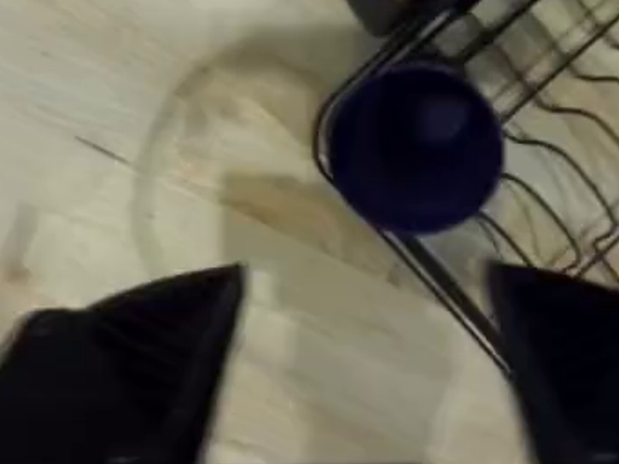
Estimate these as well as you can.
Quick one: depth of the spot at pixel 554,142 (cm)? 40.9 centimeters.
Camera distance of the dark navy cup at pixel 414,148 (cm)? 36.1 centimeters.
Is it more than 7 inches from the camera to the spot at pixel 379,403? Yes.
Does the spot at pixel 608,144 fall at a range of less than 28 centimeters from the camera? No.
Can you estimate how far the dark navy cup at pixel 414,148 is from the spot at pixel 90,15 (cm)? 18.8 centimeters.
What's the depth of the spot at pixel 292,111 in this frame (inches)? 15.2 inches.
